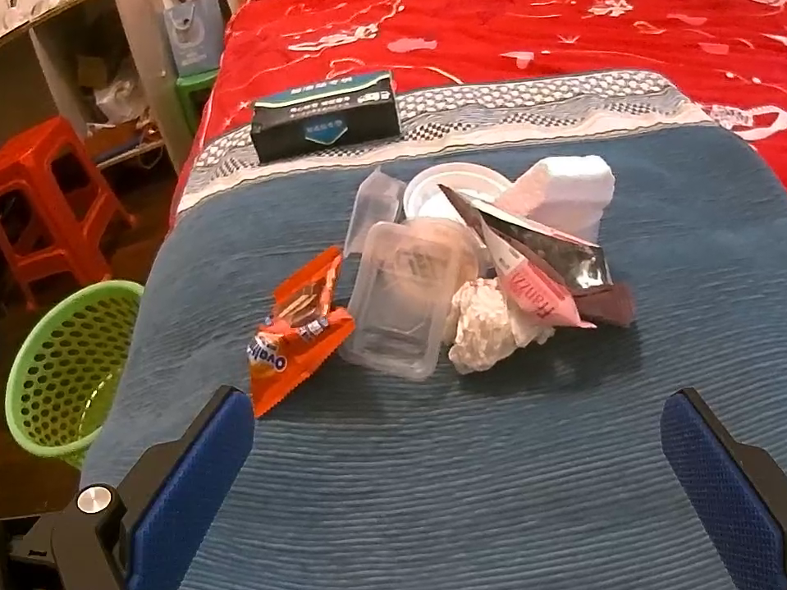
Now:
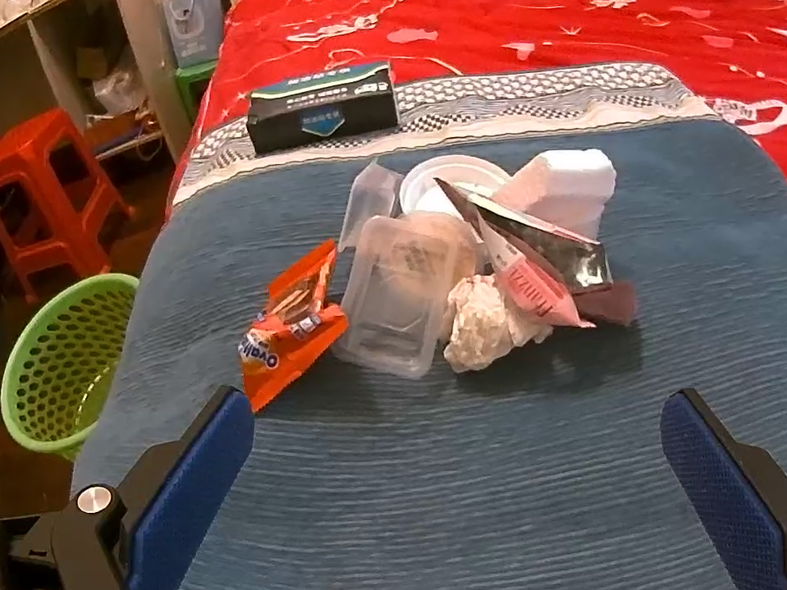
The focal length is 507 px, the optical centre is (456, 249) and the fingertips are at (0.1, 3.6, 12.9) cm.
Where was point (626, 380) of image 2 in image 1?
[625, 380]
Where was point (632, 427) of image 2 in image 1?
[631, 425]
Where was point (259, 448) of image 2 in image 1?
[265, 449]
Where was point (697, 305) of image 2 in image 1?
[694, 307]
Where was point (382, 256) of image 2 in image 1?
[386, 261]
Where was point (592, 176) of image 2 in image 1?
[591, 181]
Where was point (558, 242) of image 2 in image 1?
[559, 246]
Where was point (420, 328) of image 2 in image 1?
[424, 331]
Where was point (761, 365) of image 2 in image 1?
[757, 364]
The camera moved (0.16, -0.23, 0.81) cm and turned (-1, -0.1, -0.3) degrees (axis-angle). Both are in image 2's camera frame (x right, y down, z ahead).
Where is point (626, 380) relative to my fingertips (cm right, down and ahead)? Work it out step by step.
In image 1: (625, 380)
Lens distortion: small
Without the rotation = (625, 380) rotated by (1, 0.1, 0.3) degrees = (625, 372)
Shift in y = 372 - 380 = -8 px, too small to triangulate
Depth ≈ 27.0 cm
Right of the camera ≈ 9.6 cm
Down from the camera ≈ 7.5 cm
From the fingertips = (right, down, depth) - fingertips = (9.6, 7.5, 27.0) - (0.1, 3.6, 12.9) = (9.5, 3.9, 14.1) cm
Between the fingers? no
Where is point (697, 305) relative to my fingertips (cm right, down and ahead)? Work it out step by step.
In image 1: (694, 307)
Lens distortion: too large to triangulate
Depth ≈ 30.1 cm
Right of the camera ≈ 15.6 cm
Down from the camera ≈ 3.7 cm
From the fingertips = (right, down, depth) - fingertips = (15.6, 3.7, 30.1) - (0.1, 3.6, 12.9) = (15.5, 0.1, 17.2) cm
Between the fingers? no
